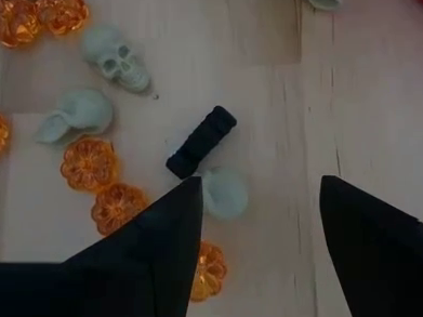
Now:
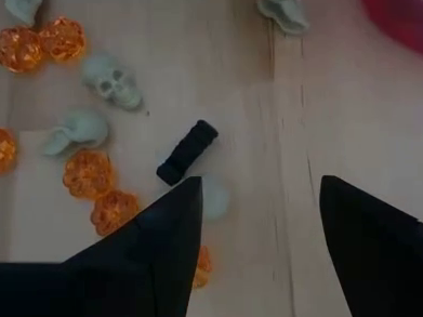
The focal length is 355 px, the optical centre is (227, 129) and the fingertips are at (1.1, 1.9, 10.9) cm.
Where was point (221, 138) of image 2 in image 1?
[240, 127]
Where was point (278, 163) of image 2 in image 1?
[303, 156]
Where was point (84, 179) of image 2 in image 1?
[85, 169]
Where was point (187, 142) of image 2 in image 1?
[202, 130]
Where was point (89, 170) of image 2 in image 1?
[90, 160]
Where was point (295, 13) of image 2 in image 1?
out of view
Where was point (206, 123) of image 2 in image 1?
[223, 110]
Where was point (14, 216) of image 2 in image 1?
[7, 209]
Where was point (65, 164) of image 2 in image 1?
[63, 153]
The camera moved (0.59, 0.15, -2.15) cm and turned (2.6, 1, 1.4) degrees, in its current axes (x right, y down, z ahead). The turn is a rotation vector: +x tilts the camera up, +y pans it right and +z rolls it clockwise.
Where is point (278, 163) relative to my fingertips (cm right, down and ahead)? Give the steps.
In image 1: (303, 156)
Lens distortion: small
Without the rotation = (303, 156) rotated by (-2.6, -1, -1.4) degrees = (298, 170)
Shift in x = 298 - 278 = 20 px
Pixels from centre = 298 - 227 = 71 px
Depth = (focal length × move right - pixels from centre × move ahead) / shift = (355 × 0.59 - 71 × (-2.15)) / 20 = (209.45 - (-152.65)) / 20 = 362.1 / 20 = 18.1 cm
Right of the camera = (x - centre x) × depth / focal length = (278 - 227) × 18.1 / 355 = 2.6 cm
Down from the camera = (y - centre y) × depth / focal length = (163 - 129) × 18.1 / 355 = 1.7 cm
From the fingertips = (right, down, depth) - fingertips = (2.6, 1.7, 18.1) - (1.1, 1.9, 10.9) = (1.5, -0.2, 7.2) cm
Would the fingertips close on that exact spot? no
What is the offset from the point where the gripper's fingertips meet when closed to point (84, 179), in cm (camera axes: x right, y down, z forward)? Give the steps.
In image 1: (85, 169)
Lens distortion: small, but the parallax is too slight for a reliable depth
Estimated depth ≈ 16.7 cm
Right of the camera = (x - centre x) × depth / focal length = (84 - 227) × 16.7 / 355 = -6.7 cm
Down from the camera = (y - centre y) × depth / focal length = (179 - 129) × 16.7 / 355 = 2.4 cm
From the fingertips = (right, down, depth) - fingertips = (-6.7, 2.4, 16.7) - (1.1, 1.9, 10.9) = (-7.8, 0.5, 5.8) cm
Would the fingertips close on that exact spot? no
